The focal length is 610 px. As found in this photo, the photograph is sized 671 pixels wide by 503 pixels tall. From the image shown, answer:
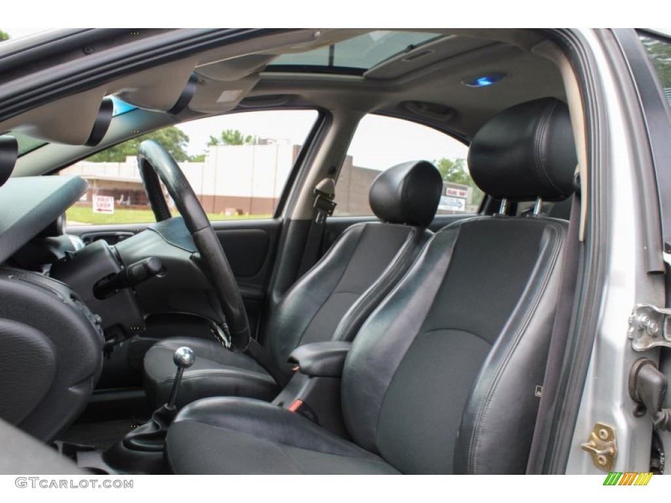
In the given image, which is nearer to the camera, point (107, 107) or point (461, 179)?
point (107, 107)

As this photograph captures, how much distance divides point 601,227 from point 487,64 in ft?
5.15

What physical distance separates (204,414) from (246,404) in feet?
0.42

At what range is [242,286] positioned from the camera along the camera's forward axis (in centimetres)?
294

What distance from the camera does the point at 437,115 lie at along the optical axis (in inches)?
121

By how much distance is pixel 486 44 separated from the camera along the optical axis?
7.26 ft

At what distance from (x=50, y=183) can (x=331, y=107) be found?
1.84 m

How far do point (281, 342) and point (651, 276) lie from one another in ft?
5.81

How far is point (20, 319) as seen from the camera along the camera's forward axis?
1.03 meters

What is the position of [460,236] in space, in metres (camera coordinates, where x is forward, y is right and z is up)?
(1.74, 0.36, 0.04)

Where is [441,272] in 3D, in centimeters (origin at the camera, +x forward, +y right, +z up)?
(173, 30, -6)

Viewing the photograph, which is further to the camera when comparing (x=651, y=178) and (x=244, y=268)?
(x=244, y=268)

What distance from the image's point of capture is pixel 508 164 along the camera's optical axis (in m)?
1.53

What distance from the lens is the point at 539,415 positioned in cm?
109

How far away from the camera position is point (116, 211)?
2.46 m

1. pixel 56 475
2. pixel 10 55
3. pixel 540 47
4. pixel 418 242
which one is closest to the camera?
pixel 56 475

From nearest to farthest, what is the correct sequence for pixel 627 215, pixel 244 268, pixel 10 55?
pixel 10 55 → pixel 627 215 → pixel 244 268

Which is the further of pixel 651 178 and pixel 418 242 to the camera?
pixel 418 242

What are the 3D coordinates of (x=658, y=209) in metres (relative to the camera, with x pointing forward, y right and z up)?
(1.02, 0.54, 0.07)

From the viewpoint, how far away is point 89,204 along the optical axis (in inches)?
92.0

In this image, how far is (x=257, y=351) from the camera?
2033mm

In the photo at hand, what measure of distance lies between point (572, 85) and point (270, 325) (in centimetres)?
173

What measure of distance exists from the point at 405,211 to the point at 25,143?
1.27 meters
